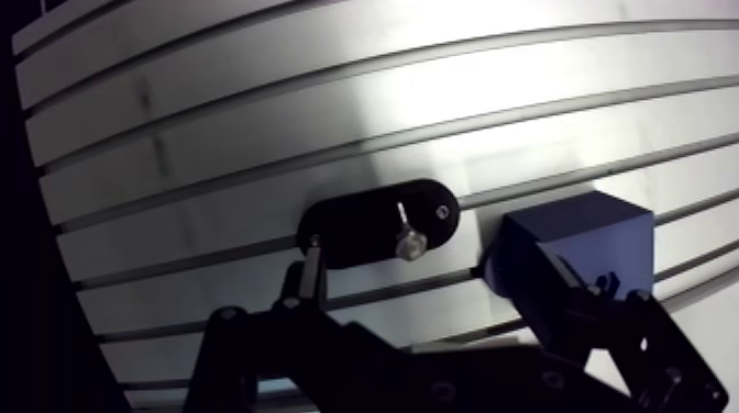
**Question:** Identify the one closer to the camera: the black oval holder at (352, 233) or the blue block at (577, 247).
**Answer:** blue block

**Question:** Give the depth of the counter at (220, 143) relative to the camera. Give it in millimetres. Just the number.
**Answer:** 263

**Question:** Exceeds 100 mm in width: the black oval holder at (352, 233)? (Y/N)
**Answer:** N

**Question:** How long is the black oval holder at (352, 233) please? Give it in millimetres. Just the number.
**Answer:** 104

